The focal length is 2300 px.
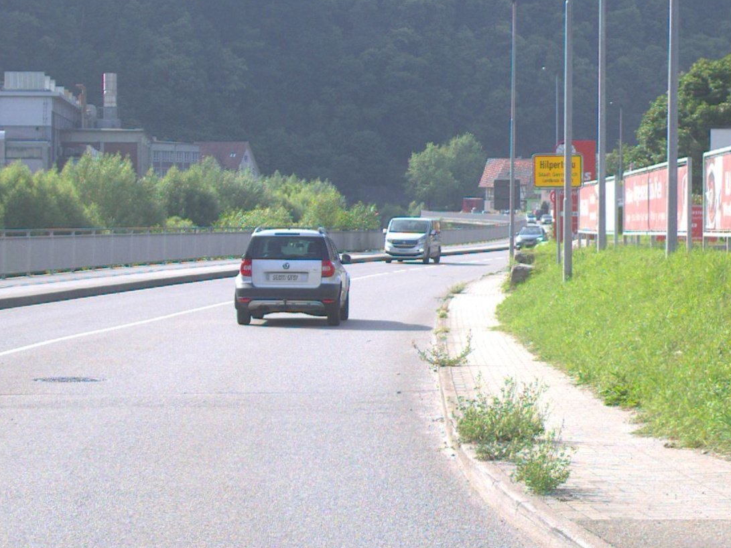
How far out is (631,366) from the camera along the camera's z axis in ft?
69.7

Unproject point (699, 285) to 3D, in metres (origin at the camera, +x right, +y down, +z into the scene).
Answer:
(3.61, 0.12, 24.85)

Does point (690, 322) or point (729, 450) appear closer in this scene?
point (729, 450)

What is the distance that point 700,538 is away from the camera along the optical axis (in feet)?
34.7

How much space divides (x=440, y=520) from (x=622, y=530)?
1689mm

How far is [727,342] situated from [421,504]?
20.9 feet

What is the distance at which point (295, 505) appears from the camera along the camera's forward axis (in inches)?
521

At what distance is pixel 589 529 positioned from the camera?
436 inches

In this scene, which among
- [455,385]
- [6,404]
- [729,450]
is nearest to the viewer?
[729,450]

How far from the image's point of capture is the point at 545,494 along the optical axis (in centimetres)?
1225

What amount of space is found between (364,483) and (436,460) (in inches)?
64.0

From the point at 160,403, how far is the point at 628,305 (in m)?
7.61

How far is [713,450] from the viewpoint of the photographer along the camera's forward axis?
48.5 feet

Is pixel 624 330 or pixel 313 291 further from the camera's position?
pixel 313 291

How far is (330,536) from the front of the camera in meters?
11.9

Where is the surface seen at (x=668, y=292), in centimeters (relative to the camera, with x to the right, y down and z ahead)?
(334, 20, 2535)

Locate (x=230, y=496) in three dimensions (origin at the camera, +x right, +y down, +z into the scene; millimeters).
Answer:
(-812, 1328, 13795)

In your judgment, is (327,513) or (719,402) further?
(719,402)

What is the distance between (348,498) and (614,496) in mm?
1821

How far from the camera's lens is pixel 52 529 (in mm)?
12261

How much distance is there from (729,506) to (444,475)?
3020 millimetres

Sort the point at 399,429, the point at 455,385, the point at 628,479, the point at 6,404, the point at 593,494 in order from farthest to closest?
the point at 455,385 > the point at 6,404 > the point at 399,429 > the point at 628,479 > the point at 593,494

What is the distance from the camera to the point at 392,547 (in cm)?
1133
